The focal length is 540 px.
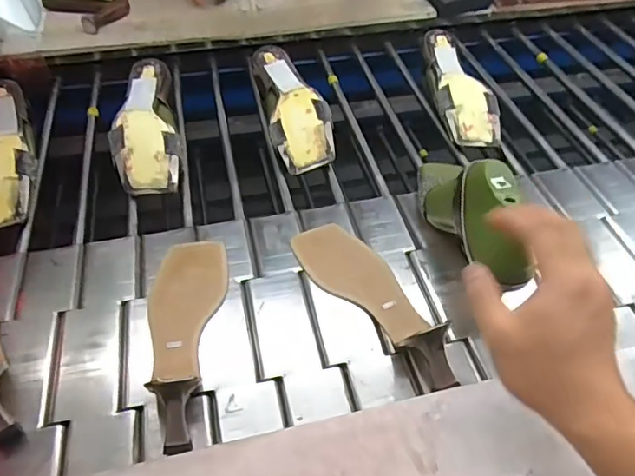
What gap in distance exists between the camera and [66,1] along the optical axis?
3.100ft

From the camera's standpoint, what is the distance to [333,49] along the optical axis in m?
0.99

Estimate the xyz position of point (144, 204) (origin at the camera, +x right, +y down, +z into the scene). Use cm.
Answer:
(-32.3, -6.2, 101.1)

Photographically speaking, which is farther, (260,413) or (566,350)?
(260,413)

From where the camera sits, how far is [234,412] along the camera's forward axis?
0.49 metres

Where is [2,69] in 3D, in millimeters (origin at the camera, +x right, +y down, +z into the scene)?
(-490, -262, 843)

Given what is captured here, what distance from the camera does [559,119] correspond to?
87.2 cm

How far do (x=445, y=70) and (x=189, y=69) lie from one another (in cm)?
45.1

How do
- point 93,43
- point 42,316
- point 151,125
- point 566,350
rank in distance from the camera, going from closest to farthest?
point 566,350 < point 42,316 < point 151,125 < point 93,43

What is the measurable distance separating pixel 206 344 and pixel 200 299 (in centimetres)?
5.6

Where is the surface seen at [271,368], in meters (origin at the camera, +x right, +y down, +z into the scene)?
(-0.045, 0.126, 0.525)

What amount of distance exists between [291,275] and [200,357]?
13.6 centimetres

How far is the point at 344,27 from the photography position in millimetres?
943

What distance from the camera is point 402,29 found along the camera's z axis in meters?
1.02

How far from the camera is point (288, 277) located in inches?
23.75

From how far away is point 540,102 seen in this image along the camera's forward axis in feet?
2.90

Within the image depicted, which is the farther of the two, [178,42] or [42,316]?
[178,42]

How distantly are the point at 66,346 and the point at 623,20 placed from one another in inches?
45.38

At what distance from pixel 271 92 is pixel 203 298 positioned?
14.01 inches

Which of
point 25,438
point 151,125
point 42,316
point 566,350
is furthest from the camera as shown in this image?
point 151,125

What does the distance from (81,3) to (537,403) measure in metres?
0.96

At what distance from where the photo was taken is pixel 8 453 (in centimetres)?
47.2

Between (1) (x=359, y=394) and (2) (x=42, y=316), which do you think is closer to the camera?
(1) (x=359, y=394)
